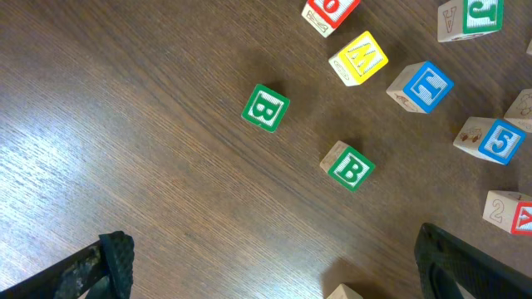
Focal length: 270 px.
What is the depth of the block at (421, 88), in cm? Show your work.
True size ≈ 3.9 cm
Opposite edges: (402, 71), (437, 103)
Apparent size = √((437 - 402)² + (103 - 71)²) = 47 px
Depth = focal length × true size / apparent size = 270 × 3.9 / 47 = 22.4 cm
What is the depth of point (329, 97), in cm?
24.5
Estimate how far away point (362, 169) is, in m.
0.226
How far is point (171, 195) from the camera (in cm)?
26.1
